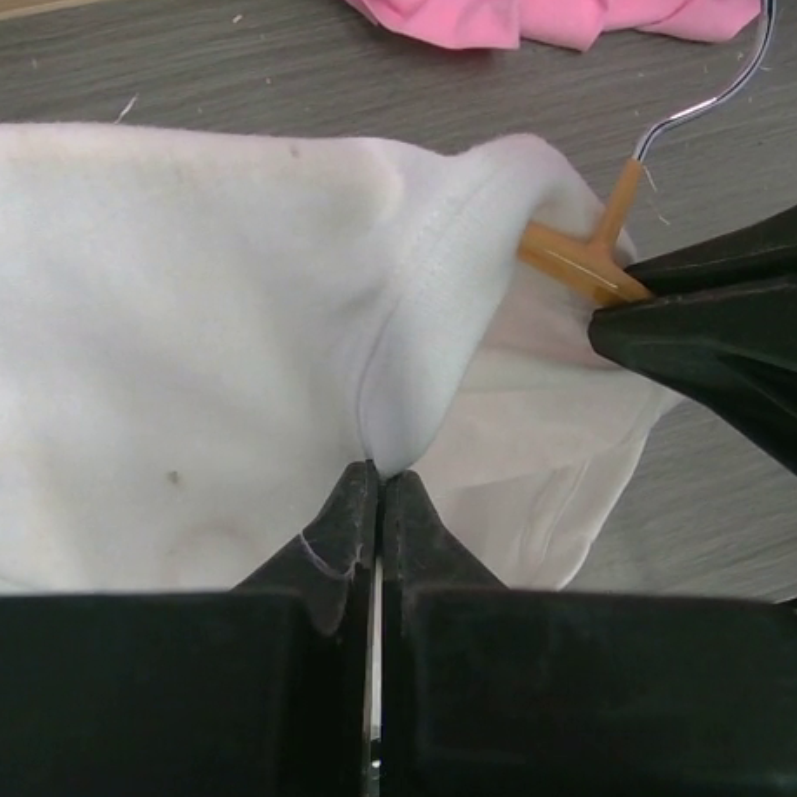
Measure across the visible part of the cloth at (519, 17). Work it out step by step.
Actual size ≈ 23.8 cm
Opposite edges: (366, 17), (754, 17)
Apparent size = 754 - 366 = 388 px
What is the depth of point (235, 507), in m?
0.158
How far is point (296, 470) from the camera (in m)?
0.154
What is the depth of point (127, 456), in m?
0.150
